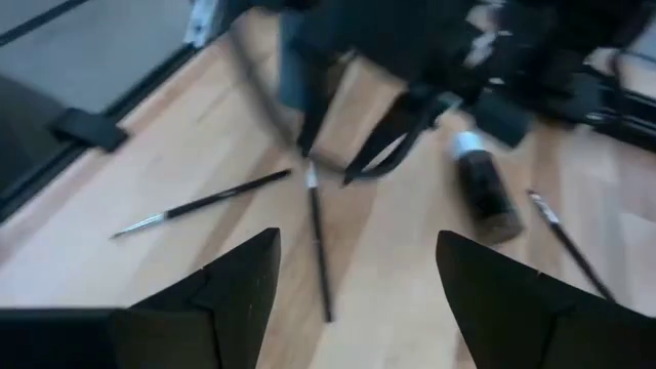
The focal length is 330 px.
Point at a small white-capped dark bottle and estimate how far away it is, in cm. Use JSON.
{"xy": [482, 190], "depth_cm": 27.0}
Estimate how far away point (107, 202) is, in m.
0.249
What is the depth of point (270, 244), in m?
0.092
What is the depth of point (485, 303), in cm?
7.9
